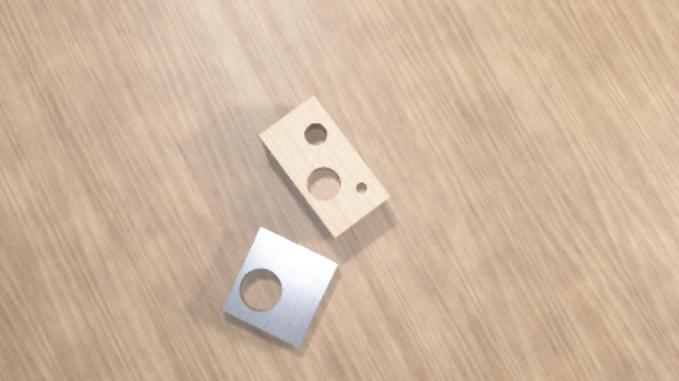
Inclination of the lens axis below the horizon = 85°
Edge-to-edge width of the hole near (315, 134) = 2cm
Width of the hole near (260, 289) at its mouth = 4cm
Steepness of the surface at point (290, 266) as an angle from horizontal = 0°
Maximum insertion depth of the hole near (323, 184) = 2cm
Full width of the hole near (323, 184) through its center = 3cm
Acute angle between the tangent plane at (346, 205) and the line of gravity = 90°
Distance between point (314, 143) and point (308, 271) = 13cm
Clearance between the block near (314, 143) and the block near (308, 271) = 2cm
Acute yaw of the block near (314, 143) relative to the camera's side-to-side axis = 53°
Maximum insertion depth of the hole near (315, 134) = 3cm
